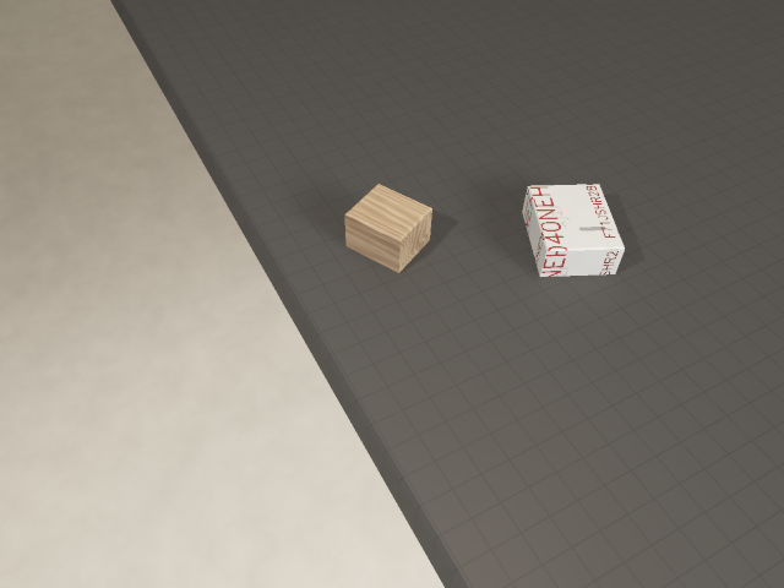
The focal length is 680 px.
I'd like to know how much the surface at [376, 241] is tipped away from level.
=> 90°.
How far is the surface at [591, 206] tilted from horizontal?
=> 0°.
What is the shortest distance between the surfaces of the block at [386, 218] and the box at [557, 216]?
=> 5.9 cm.
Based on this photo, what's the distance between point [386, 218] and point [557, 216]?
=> 9.6 cm.
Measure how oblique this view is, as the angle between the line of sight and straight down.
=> 41°.
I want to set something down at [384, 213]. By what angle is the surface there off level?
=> 0°.
